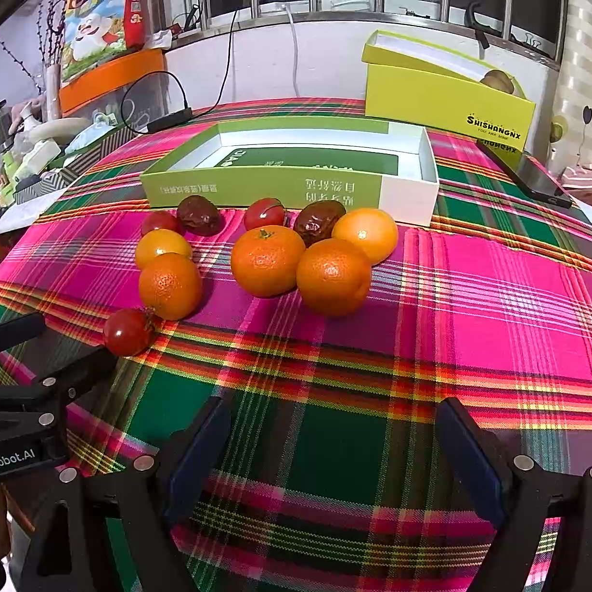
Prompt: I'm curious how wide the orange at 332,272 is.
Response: ~3.3 cm.

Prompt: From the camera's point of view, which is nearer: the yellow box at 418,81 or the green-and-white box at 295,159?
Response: The green-and-white box.

